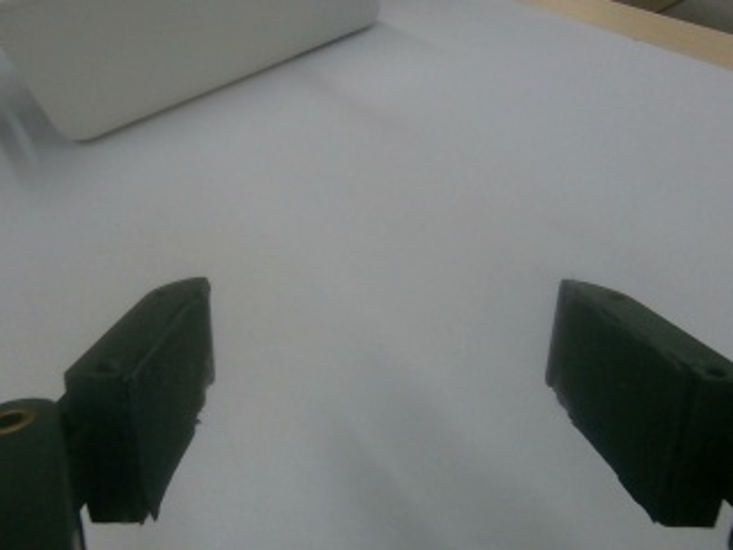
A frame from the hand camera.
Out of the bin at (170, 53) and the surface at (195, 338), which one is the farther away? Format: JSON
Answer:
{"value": "bin at (170, 53)"}
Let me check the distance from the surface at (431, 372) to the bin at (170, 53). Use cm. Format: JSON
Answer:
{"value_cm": 26.7}
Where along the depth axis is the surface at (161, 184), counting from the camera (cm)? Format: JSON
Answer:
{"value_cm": 28.8}
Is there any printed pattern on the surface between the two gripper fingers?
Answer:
No, it looks plain white, with only soft shadows on it.
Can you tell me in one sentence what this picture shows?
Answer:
Two dark gripper fingers are held open over a plain white surface, with the lower part of a pale, smooth-sided container at the upper left.
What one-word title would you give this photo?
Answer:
Gripper
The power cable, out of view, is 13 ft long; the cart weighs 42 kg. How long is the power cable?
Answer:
13 ft
